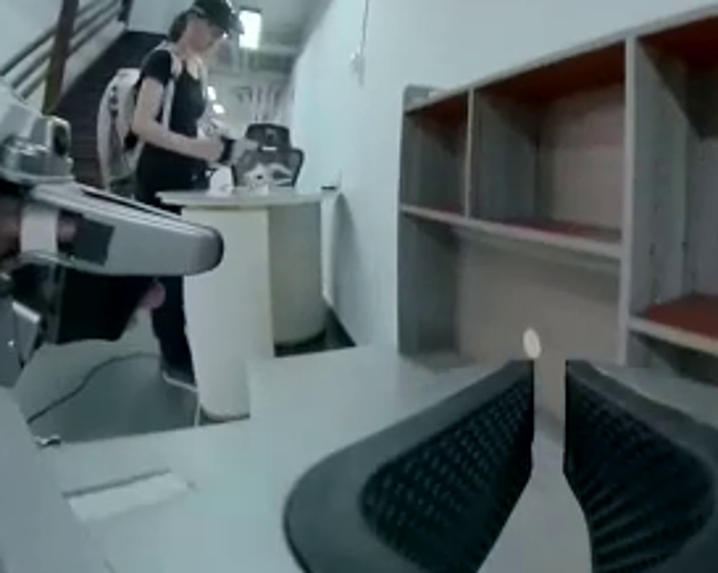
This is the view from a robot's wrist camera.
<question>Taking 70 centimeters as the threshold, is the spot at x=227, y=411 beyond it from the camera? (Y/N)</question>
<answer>Y.</answer>
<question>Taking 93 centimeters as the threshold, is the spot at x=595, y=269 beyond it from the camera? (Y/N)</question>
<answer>N.</answer>
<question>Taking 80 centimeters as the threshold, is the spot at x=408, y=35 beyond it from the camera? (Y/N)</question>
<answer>Y.</answer>
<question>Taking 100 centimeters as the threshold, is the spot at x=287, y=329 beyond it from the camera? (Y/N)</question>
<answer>Y.</answer>
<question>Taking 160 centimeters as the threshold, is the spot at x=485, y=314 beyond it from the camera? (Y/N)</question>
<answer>N.</answer>
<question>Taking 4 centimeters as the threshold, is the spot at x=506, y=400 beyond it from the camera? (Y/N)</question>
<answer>Y.</answer>
